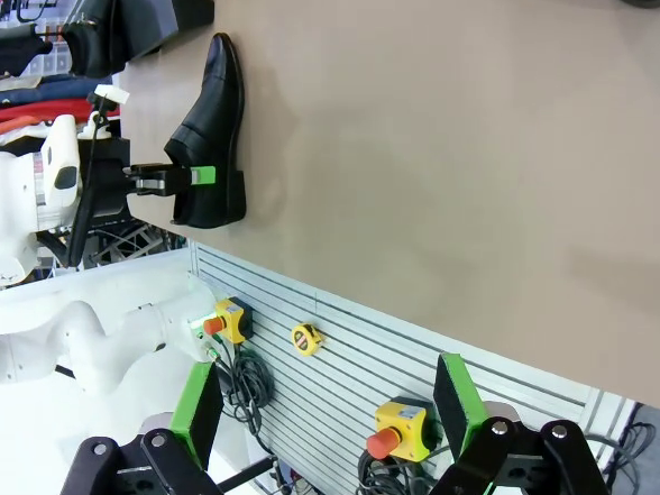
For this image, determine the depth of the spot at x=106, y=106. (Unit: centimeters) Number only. 38.4
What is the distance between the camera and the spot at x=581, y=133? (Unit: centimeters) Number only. 24.6
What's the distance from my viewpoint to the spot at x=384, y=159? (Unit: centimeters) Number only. 38.3
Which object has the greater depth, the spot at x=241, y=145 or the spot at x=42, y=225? spot at x=241, y=145
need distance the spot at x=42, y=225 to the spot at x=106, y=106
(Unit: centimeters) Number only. 14.7
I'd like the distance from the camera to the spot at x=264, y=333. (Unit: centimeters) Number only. 88.7
